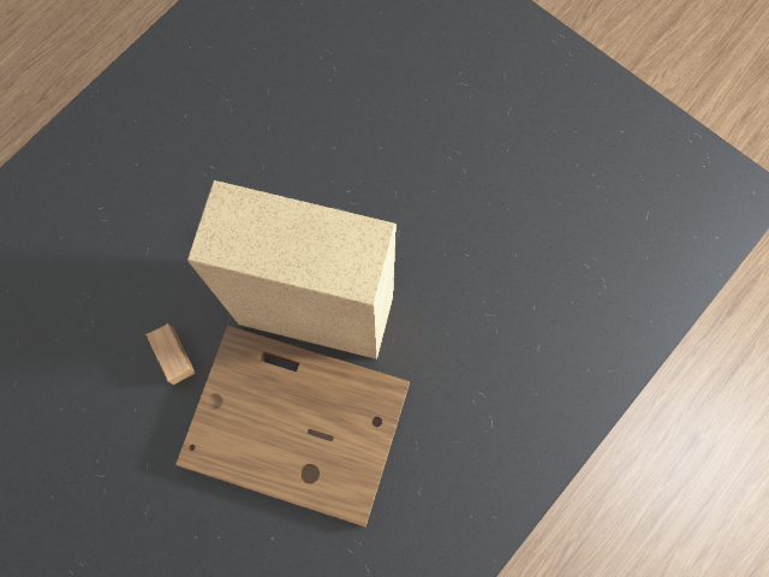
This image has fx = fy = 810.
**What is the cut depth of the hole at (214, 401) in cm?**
0.3 centimetres.

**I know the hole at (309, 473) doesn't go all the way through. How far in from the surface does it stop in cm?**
1.1 centimetres.

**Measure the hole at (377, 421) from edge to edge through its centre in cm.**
1.0 centimetres.

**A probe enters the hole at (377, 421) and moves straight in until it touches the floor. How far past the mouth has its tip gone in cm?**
1.1 centimetres.

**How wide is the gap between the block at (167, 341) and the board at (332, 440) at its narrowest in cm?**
1.6 centimetres.

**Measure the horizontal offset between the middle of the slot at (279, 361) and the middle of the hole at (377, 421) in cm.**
10.7 centimetres.

